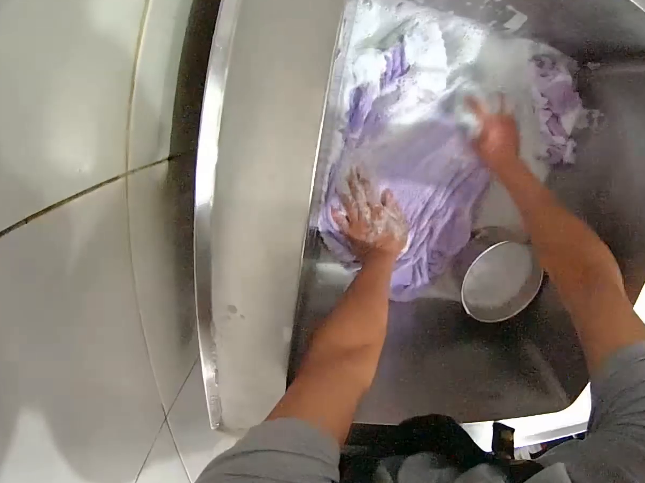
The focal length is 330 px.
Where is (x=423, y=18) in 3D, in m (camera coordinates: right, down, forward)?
(0.155, -0.350, 0.418)

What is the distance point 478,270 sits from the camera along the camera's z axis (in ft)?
1.716

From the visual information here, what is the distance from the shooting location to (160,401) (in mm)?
319

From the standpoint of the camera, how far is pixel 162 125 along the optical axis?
0.806ft

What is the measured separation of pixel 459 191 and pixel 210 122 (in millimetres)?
446

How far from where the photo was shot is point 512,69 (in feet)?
1.404

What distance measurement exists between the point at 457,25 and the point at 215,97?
0.435 metres

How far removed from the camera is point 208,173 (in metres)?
0.232

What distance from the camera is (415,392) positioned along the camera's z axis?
41.4 centimetres

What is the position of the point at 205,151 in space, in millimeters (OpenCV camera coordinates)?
(-86, -64, 225)

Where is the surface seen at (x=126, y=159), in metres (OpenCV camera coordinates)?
(-0.147, -0.057, 0.210)

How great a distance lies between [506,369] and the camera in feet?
1.427

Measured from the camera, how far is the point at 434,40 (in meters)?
0.433

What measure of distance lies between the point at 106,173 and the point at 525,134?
0.591 meters

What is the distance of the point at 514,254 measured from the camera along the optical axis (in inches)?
19.33
